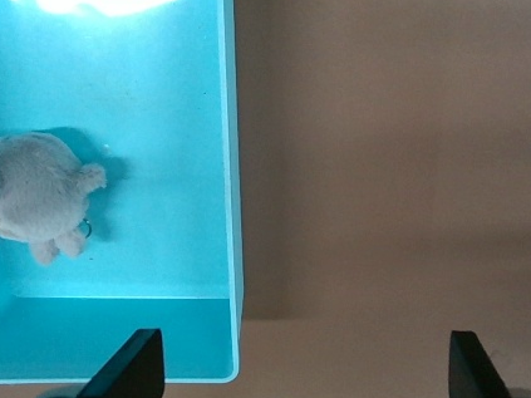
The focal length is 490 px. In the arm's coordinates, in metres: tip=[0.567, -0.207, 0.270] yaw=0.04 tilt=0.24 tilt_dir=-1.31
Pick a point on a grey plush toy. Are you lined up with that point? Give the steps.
Grey plush toy: pixel (26, 187)
Going straight down, the gripper lands at: (306, 148)
Gap right in the image ≈ -0.203 m
Gap up in the image ≈ -0.003 m
Image right, in the arm's axes = (cos(yaw), sin(yaw)) = (cos(0.04), sin(0.04)) = (0.999, 0.040)
Image up, in the arm's axes = (-sin(yaw), cos(yaw)) = (-0.040, 0.999)
Move = gap right × image right + gap up × image up = -0.203 × (0.999, 0.040) + (-0.003) × (-0.040, 0.999) = (-0.203, -0.011) m
New position = tip + move = (0.567, -0.207) + (-0.203, -0.011) = (0.364, -0.218) m
Distance to move = √((-0.203)² + (-0.011)²) = 0.203 m
Lined up (within 0.02 m)? 0.203 ≥ 0.02, so no
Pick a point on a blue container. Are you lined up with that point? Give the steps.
Blue container: pixel (91, 38)
Going straight down, the gripper lands at: (306, 148)
Gap right in the image ≈ -0.167 m
Gap up in the image ≈ 0.098 m
Image right, in the arm's axes = (cos(yaw), sin(yaw)) = (cos(0.04), sin(0.04)) = (0.999, 0.040)
Image up, in the arm's axes = (-sin(yaw), cos(yaw)) = (-0.040, 0.999)
Move = gap right × image right + gap up × image up = -0.167 × (0.999, 0.040) + 0.098 × (-0.040, 0.999) = (-0.171, 0.091) m
New position = tip + move = (0.567, -0.207) + (-0.171, 0.091) = (0.396, -0.116) m
Distance to move = √((-0.171)² + 0.091²) = 0.194 m
Lined up (within 0.02 m)? 0.194 ≥ 0.02, so no
